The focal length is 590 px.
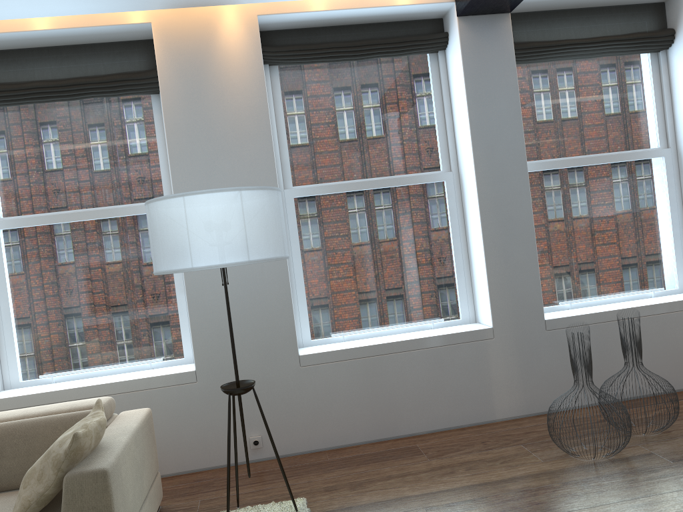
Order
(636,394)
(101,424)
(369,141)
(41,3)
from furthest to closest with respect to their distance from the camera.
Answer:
(369,141) → (636,394) → (41,3) → (101,424)

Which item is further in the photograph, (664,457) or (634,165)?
(634,165)

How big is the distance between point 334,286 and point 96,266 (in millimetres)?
1705

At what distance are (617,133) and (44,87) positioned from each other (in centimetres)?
430

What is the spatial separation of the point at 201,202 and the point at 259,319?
4.72ft

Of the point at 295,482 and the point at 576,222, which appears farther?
the point at 576,222

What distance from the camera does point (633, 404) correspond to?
4.26 metres

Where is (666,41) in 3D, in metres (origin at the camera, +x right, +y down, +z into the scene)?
(2.55, -1.69, 4.64)

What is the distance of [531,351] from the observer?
4.27m

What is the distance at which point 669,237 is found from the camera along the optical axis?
477cm

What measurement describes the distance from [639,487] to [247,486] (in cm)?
218

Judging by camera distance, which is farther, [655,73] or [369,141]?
[655,73]

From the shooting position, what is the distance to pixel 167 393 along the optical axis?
3932 millimetres

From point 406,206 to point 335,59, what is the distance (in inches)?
47.2

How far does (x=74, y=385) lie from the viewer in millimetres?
3930

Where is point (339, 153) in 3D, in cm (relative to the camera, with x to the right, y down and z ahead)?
(-1, -78, 445)

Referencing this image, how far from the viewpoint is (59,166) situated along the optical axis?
419cm

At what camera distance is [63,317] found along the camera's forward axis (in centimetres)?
416

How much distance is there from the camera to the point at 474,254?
4.41 m

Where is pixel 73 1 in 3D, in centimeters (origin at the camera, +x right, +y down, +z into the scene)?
(-157, -149, 346)

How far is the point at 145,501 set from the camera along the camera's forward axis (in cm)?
304

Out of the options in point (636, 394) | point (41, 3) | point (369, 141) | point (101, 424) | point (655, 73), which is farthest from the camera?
point (655, 73)

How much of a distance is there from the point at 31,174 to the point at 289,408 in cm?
244
